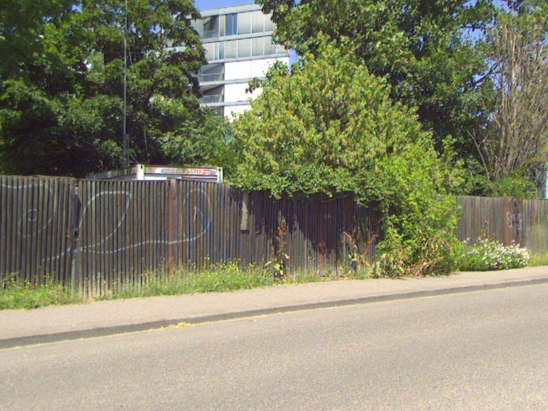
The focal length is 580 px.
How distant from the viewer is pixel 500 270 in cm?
1488

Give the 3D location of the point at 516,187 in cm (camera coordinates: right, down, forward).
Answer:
(802, -56, 1965)

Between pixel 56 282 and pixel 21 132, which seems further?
pixel 21 132

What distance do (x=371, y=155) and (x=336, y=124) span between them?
1644mm

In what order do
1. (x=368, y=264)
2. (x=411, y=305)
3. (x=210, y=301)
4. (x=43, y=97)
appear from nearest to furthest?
(x=210, y=301)
(x=411, y=305)
(x=368, y=264)
(x=43, y=97)

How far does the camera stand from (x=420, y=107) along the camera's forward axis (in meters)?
21.7

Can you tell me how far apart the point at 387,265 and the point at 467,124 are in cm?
1015

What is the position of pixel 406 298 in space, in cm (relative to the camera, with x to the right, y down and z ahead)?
(236, 160, 1047)

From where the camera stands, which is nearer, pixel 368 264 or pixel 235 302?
pixel 235 302

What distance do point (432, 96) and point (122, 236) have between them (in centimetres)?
1420

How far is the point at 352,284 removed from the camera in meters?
11.8

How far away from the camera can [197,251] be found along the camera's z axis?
37.3ft

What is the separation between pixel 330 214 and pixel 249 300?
4778mm

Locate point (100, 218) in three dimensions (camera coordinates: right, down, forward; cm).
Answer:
(-307, 22, 1008)

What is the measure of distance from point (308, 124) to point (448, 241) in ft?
15.5

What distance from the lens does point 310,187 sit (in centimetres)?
1284

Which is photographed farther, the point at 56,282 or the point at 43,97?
the point at 43,97

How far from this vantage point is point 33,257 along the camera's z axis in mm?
9334

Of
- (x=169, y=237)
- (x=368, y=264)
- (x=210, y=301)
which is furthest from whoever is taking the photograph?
(x=368, y=264)

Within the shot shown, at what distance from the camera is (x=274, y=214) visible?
41.4 ft

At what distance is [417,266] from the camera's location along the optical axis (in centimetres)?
1447

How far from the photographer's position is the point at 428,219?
50.2 feet

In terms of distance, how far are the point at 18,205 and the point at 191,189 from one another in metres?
3.34
